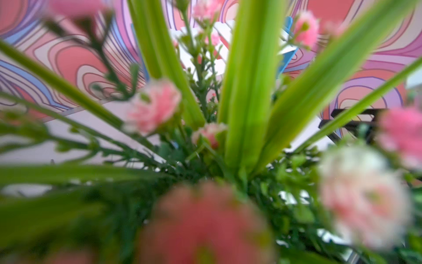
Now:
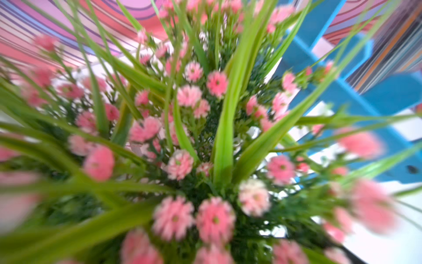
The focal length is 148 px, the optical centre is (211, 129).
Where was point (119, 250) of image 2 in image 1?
on the gripper
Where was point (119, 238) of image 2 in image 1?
on the gripper
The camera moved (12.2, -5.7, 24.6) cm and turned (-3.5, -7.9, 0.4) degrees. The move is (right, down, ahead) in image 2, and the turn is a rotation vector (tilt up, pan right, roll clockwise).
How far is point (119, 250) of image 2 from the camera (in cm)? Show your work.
In image 1: it moves with the camera, so can't triangulate
Depth by eye ≈ 5.0 cm
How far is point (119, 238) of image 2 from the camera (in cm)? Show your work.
In image 1: it moves with the camera, so can't triangulate
Depth by eye ≈ 5.1 cm
